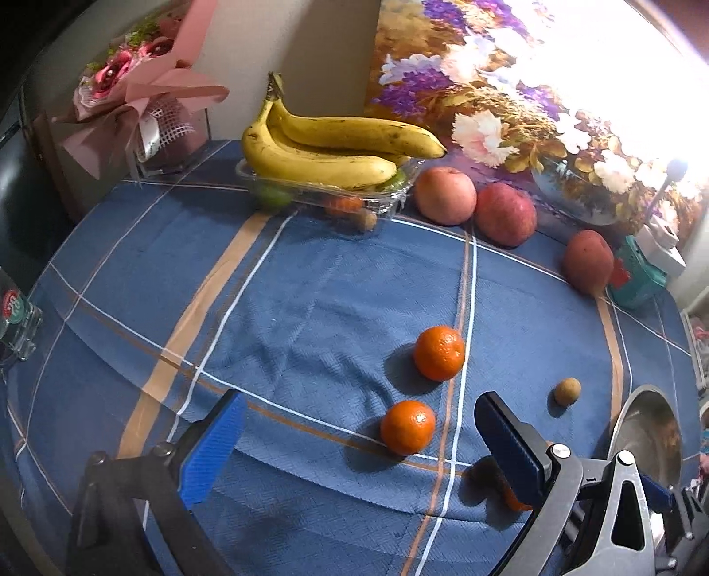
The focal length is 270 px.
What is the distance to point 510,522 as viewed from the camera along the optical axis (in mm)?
133

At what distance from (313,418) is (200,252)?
201 millimetres

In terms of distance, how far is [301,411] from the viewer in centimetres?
17.4

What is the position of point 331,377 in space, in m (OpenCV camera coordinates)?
(-0.020, 0.047, 0.190)

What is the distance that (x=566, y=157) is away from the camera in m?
0.226

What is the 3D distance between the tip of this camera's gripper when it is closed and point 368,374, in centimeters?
6.3

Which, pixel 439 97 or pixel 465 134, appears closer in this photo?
pixel 439 97

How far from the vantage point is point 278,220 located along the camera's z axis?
0.891ft

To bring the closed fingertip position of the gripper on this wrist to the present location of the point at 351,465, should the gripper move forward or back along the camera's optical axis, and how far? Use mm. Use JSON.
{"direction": "forward", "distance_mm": 27}

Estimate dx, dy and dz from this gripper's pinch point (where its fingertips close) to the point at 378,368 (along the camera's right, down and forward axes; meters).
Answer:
(0.014, 0.007, 0.064)

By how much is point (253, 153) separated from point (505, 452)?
0.303m

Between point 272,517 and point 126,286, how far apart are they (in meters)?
0.267

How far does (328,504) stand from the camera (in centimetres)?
14.2

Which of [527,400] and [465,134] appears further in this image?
[465,134]

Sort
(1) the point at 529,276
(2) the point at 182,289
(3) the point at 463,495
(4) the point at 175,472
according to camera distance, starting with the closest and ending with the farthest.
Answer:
(4) the point at 175,472
(3) the point at 463,495
(2) the point at 182,289
(1) the point at 529,276

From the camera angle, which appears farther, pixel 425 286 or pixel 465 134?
pixel 465 134

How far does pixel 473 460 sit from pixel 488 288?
0.159m

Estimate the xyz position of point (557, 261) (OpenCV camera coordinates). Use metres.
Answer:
(0.261, -0.066, 0.283)

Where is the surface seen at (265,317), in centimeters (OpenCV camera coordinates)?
(-7.5, 0.5, 21.0)

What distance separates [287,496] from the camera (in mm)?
142

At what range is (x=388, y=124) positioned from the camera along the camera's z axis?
0.714 feet

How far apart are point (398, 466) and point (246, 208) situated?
0.299 m

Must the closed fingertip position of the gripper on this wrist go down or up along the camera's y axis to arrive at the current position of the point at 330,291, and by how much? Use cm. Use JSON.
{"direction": "up", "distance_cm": 5.1}

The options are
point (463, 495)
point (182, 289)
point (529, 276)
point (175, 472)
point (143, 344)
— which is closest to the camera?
point (175, 472)

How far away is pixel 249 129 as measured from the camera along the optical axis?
226mm

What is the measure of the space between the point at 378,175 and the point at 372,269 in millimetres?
91

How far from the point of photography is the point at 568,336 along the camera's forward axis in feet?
0.720
